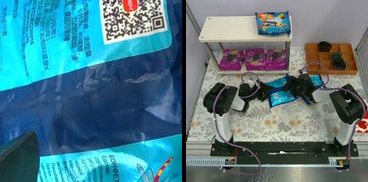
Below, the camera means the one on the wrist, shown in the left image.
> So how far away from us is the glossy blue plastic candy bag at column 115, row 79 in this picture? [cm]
The glossy blue plastic candy bag at column 115, row 79 sits about 13.9 cm away.
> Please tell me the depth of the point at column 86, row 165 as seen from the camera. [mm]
149 mm or so.
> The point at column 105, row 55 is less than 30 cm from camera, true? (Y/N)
Y
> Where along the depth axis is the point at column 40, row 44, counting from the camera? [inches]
It's about 6.6 in away.
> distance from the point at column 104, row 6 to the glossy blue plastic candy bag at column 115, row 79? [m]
About 0.032 m, straight-line.
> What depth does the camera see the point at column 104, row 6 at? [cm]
14.4 cm from the camera.
